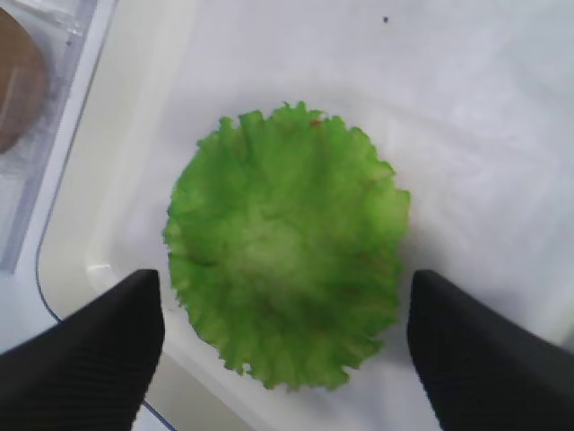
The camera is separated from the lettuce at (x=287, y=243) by 0.180 m.
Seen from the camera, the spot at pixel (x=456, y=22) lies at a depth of 0.162 m.
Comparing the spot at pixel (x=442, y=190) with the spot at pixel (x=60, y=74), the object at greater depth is the spot at pixel (x=60, y=74).
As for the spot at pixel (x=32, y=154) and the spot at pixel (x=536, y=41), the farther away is the spot at pixel (x=32, y=154).
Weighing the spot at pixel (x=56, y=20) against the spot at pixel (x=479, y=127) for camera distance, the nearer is the spot at pixel (x=479, y=127).
